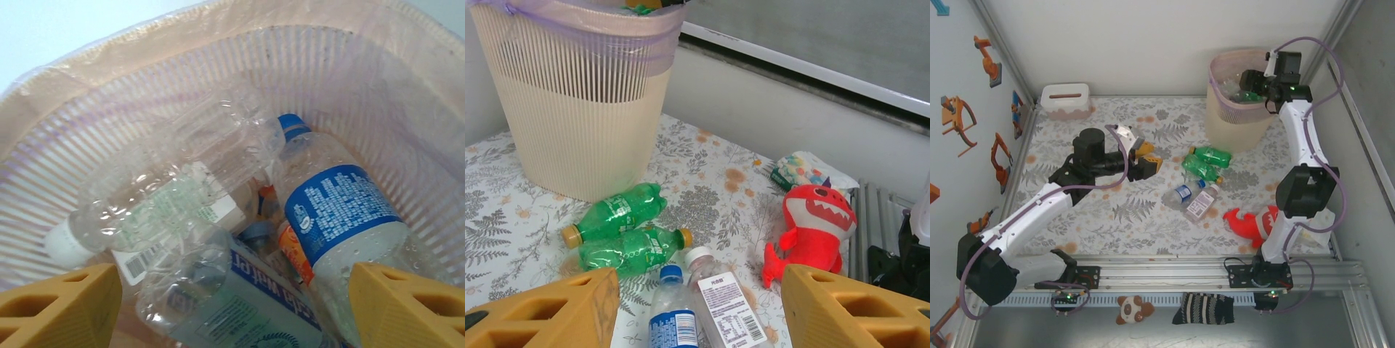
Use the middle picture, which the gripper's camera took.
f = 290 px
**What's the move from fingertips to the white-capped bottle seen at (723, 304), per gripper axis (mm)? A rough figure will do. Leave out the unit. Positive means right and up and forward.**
(32, -225, 179)

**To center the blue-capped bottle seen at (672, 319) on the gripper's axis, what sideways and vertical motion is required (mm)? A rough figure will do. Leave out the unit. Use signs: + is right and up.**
(-28, -206)

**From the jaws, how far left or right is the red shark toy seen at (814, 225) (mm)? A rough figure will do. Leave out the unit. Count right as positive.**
182

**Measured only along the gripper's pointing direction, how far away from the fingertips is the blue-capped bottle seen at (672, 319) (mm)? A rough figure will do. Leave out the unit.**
144

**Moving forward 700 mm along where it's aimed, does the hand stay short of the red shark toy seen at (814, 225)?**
No

